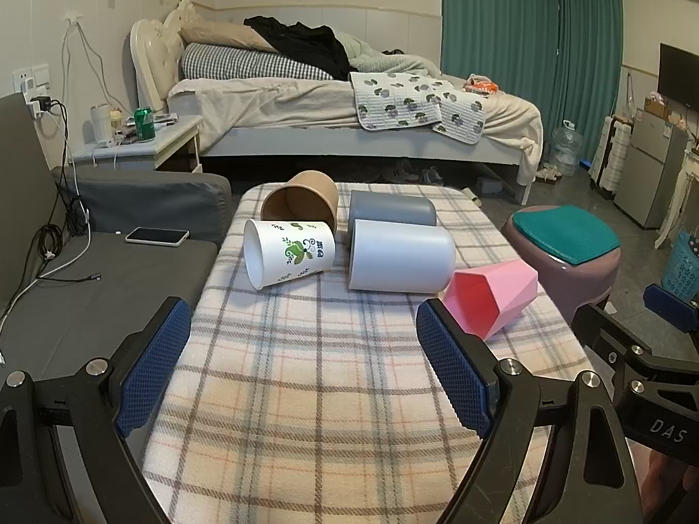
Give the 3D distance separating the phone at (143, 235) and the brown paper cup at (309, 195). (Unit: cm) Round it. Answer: The distance is about 57cm.
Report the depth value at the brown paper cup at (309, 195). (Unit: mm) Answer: Depth: 370mm.
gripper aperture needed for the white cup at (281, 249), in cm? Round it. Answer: My estimate is 6cm.
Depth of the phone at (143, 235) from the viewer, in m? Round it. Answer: Roughly 0.75m.
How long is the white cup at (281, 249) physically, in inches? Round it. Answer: About 4in, I think.
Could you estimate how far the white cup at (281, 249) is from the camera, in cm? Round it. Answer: Somewhere near 30cm.
